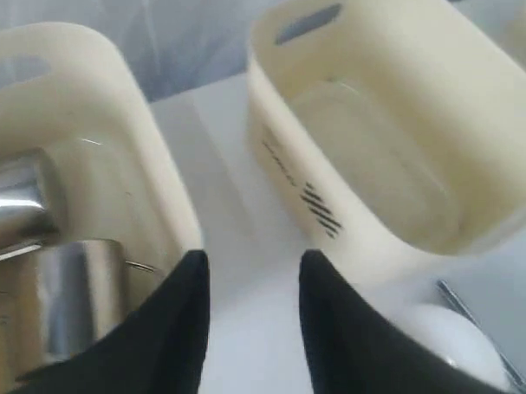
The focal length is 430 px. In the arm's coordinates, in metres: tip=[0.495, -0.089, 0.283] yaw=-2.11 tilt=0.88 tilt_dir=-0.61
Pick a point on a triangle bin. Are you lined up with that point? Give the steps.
Triangle bin: at (381, 134)
Spot straight below the gripper: (223, 366)
Gap right in the picture ≈ 0.170 m
Gap up in the picture ≈ 0.237 m
Picture right, in the arm's axes = (cos(yaw), sin(yaw)) = (cos(-2.11), sin(-2.11)) = (-0.513, -0.858)
Picture up, in the arm's axes = (-sin(yaw), cos(yaw)) = (0.858, -0.513)
Move = gap right × picture right + gap up × picture up = 0.170 × (-0.513, -0.858) + 0.237 × (0.858, -0.513) = (0.116, -0.267) m
New position = tip + move = (0.495, -0.089) + (0.116, -0.267) = (0.611, -0.356) m
Distance to move = √(0.116² + (-0.267)²) = 0.291 m
Lined up (within 0.02 m)? 0.291 ≥ 0.02, so no
